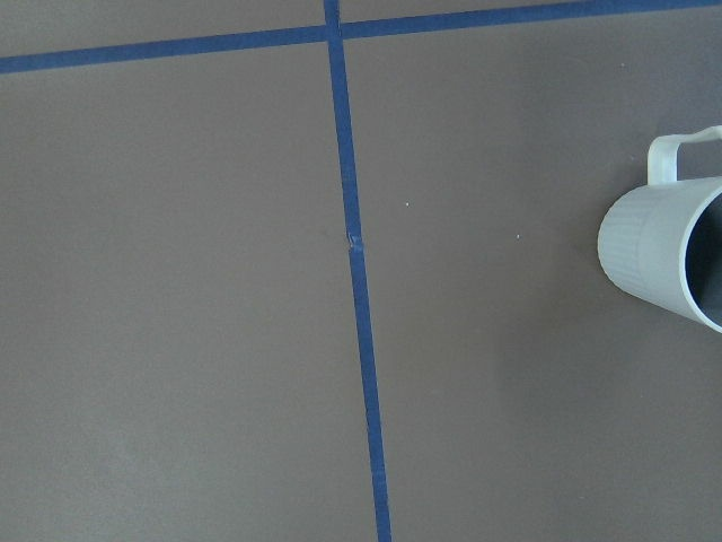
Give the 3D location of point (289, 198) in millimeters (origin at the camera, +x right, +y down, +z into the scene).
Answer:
(-48, -50, 347)

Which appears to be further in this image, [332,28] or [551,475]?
[551,475]

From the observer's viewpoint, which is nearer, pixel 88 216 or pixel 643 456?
pixel 88 216

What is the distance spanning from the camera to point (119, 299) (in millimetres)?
353

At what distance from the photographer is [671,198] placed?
298 mm

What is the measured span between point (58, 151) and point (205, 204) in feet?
0.329

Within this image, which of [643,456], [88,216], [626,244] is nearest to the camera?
[626,244]

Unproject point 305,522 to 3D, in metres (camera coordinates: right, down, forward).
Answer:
(-0.041, 0.178, 0.377)

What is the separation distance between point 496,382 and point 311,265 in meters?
0.152

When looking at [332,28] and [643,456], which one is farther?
[643,456]

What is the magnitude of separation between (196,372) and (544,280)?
246 millimetres

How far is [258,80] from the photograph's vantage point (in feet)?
1.103

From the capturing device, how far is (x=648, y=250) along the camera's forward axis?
0.986 ft

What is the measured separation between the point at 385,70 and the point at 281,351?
0.198 m

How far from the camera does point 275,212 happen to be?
13.68 inches

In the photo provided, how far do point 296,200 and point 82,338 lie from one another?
0.567 feet

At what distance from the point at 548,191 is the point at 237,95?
0.213 meters

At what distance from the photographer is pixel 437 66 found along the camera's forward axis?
13.29 inches

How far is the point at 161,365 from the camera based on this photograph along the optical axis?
14.15 inches

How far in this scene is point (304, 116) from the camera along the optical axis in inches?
13.38

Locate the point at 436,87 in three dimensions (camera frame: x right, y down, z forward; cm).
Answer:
(4.8, -12.1, 33.9)

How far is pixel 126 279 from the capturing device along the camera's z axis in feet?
1.152

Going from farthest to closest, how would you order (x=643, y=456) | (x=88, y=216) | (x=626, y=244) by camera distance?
(x=643, y=456) > (x=88, y=216) > (x=626, y=244)
